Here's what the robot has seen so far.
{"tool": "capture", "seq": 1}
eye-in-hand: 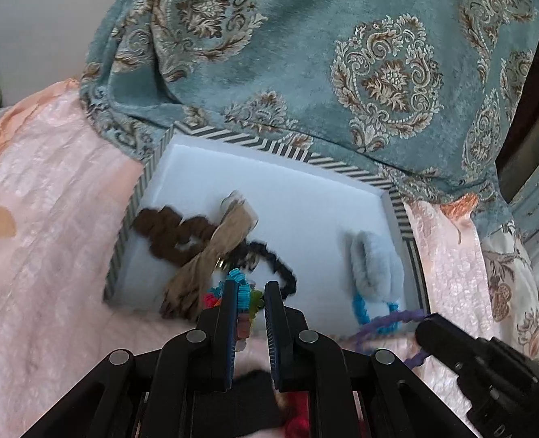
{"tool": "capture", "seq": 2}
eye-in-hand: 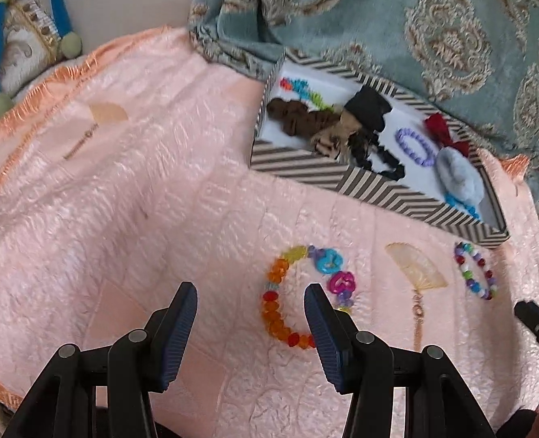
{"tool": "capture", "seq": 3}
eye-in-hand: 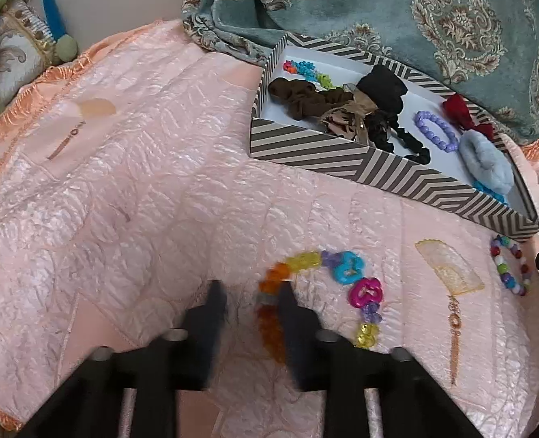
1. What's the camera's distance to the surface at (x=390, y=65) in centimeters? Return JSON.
{"estimate_cm": 27.2}
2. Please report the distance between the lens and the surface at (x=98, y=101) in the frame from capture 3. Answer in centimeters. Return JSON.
{"estimate_cm": 21.7}
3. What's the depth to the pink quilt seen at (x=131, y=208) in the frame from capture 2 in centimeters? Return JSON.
{"estimate_cm": 15.7}
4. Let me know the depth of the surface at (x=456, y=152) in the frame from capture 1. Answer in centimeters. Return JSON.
{"estimate_cm": 37.5}
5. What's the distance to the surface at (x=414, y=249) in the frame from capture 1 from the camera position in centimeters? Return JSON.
{"estimate_cm": 29.0}
